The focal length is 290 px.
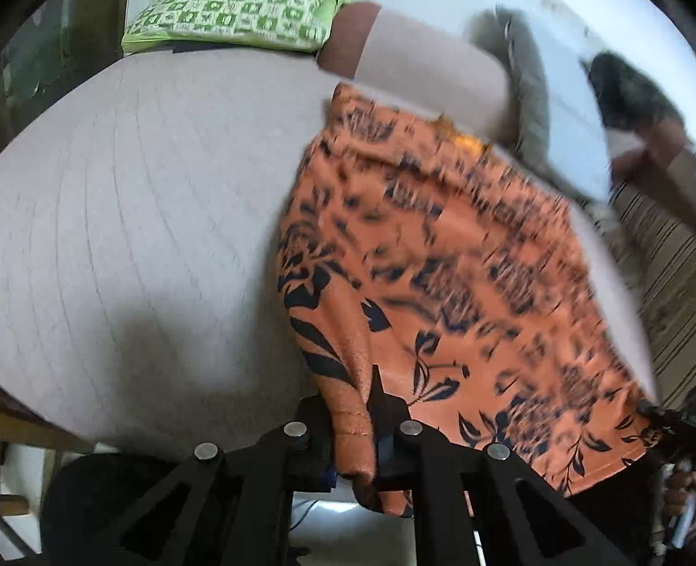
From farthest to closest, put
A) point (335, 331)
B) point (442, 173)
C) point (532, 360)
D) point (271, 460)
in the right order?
point (442, 173), point (532, 360), point (335, 331), point (271, 460)

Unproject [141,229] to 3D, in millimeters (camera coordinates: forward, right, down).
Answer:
(175, -157, -43)

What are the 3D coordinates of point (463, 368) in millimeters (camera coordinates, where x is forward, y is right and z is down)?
(191, 84, 62)

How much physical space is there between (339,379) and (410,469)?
1.49 inches

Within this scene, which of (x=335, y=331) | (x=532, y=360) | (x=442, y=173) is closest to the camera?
(x=335, y=331)

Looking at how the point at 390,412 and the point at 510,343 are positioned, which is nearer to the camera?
the point at 390,412

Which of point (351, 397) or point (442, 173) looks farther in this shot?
point (442, 173)

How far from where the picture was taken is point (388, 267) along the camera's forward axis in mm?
229

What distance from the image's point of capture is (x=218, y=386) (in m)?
0.141

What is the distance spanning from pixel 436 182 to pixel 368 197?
0.098 metres

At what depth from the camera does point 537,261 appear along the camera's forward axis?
11.78 inches

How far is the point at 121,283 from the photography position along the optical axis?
5.85 inches

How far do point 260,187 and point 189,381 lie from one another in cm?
17.2

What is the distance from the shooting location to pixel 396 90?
561 millimetres

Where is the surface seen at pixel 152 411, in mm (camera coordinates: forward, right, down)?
(119, -108, 69)

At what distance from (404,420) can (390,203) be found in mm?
225

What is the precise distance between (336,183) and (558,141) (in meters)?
0.657

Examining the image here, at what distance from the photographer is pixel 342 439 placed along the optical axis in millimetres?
76

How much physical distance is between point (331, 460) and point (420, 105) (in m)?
0.726

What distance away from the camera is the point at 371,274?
220 millimetres

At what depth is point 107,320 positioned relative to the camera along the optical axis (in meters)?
0.133

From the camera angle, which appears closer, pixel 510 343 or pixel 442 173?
pixel 510 343

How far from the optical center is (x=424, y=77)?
53.6 centimetres
